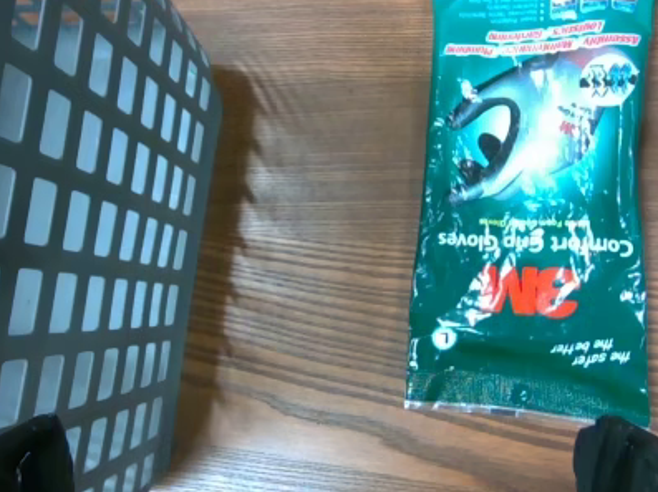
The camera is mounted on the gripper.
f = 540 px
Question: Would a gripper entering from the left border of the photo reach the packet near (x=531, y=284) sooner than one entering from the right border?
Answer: No

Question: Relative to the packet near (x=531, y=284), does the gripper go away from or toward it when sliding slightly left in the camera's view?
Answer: Away from

